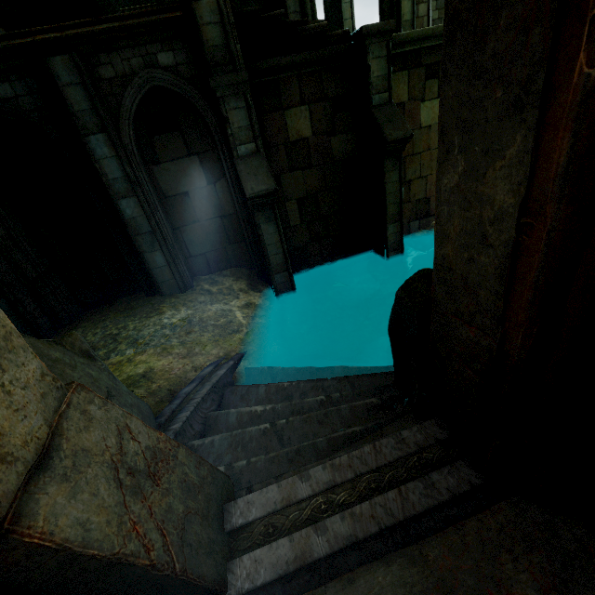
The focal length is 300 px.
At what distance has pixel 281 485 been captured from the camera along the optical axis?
2.04m

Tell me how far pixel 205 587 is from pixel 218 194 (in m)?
7.50

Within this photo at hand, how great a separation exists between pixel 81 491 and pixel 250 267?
7.67 metres

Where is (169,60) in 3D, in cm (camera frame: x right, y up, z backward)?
(-250, 463, -582)

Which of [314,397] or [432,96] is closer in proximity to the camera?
[314,397]

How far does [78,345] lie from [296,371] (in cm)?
335

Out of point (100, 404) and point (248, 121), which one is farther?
point (248, 121)

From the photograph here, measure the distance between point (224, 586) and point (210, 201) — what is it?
7.46 metres

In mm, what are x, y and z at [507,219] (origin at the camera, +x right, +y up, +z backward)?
(865, 320, -1228)

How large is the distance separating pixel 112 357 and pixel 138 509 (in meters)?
5.28

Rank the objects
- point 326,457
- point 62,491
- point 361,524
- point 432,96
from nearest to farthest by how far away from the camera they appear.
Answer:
point 62,491 < point 361,524 < point 326,457 < point 432,96

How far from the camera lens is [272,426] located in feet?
11.7

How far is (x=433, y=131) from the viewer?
834 centimetres

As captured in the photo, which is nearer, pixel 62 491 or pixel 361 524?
pixel 62 491

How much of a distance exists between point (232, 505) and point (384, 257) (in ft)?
25.2

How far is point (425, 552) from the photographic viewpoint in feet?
5.22

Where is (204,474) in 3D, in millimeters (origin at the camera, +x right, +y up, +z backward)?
(-629, -1203, -2021)

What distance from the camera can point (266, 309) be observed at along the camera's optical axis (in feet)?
24.9

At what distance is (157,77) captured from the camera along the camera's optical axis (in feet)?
19.3

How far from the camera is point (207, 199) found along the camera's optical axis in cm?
759

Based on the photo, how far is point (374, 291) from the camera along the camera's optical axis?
8.09 meters

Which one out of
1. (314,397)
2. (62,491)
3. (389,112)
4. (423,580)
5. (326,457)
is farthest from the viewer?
(389,112)

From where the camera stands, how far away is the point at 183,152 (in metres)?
6.99
